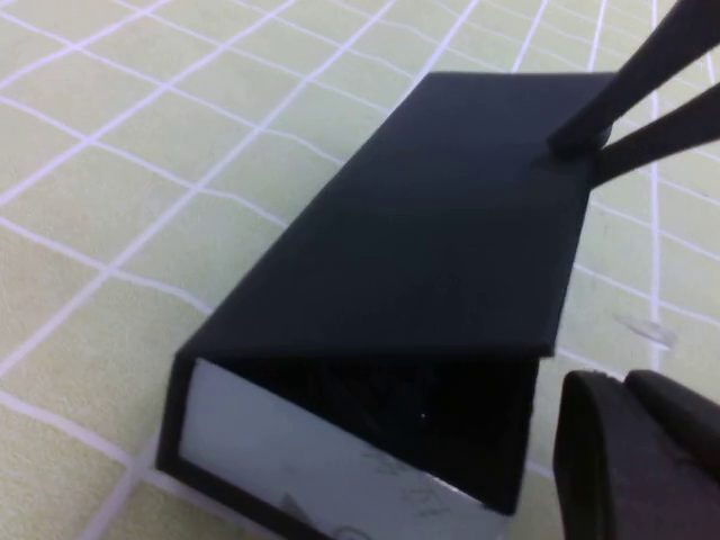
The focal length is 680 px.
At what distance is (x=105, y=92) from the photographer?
0.238 m

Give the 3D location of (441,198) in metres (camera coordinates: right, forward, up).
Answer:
(0.018, 0.144, 0.017)

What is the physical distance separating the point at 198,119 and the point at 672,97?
0.938ft

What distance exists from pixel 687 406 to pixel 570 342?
0.112m

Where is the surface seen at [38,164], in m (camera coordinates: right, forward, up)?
(-0.095, 0.205, 0.034)

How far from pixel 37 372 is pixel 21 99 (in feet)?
0.368

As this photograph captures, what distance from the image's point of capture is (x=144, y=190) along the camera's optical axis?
20.9cm

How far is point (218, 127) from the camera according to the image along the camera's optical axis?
24.3cm

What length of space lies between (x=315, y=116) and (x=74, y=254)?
4.55 inches

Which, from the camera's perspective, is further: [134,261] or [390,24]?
[390,24]

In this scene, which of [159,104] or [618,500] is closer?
[618,500]

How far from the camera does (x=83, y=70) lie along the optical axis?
244 millimetres

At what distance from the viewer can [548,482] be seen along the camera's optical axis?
0.163 meters

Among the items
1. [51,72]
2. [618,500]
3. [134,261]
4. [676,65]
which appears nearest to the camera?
[618,500]

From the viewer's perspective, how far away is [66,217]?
0.193m

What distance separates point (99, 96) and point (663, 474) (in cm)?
21.9

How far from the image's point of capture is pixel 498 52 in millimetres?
369

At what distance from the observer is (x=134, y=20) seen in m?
0.277

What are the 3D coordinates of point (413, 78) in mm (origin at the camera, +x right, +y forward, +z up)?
(26, 313, 92)

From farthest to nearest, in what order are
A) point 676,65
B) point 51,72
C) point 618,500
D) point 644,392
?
point 51,72 > point 676,65 > point 644,392 > point 618,500

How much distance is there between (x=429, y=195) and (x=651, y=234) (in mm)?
157

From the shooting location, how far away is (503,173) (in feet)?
0.499
